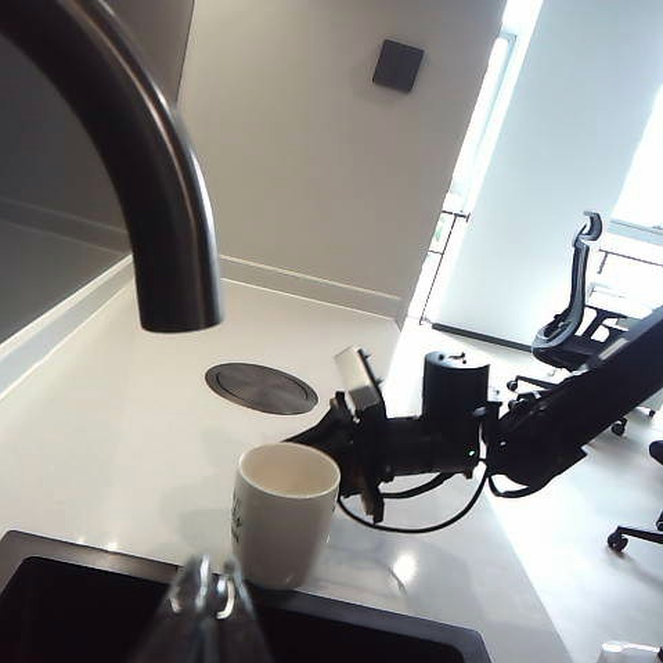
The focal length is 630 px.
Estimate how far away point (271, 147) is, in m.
1.36
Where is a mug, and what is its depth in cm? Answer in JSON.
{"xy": [281, 514], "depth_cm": 49.1}
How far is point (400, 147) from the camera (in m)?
1.35
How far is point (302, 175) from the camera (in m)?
1.37
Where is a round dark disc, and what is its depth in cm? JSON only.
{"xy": [260, 389], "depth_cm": 90.3}
